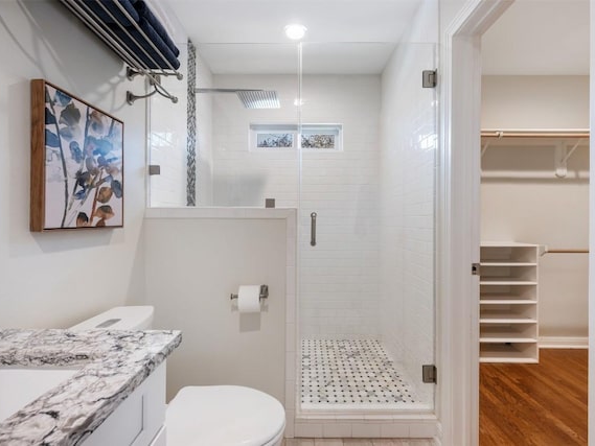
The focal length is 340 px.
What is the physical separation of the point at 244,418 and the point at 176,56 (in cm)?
159

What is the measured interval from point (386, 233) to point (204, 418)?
5.75 ft

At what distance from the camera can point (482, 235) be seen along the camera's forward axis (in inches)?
119

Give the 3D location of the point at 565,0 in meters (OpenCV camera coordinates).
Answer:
(1.56, -1.30, 1.95)

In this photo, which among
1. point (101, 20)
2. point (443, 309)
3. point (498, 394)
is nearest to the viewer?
point (101, 20)

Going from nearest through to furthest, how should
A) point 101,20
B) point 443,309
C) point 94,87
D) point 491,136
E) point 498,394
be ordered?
point 101,20, point 94,87, point 443,309, point 498,394, point 491,136

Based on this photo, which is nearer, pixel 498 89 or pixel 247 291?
pixel 247 291

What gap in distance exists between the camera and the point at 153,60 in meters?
1.50

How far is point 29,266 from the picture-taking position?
3.50 ft

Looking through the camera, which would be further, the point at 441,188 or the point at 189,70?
the point at 189,70

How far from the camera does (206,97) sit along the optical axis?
7.48 feet

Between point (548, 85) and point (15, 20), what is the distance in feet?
12.1

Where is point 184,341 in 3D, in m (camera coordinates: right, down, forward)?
(-0.60, 0.63, 1.81)

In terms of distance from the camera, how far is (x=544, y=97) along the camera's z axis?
298cm

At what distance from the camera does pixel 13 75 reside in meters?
0.99

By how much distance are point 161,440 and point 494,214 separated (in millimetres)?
3099

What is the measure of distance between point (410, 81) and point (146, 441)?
2242mm

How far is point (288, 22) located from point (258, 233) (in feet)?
5.01

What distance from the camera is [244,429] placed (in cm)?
117

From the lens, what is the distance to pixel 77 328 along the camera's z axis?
1.20 meters

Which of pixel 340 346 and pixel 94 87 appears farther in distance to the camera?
pixel 340 346

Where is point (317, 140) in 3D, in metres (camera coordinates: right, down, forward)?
(0.15, -0.63, 2.56)

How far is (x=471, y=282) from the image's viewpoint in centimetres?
156
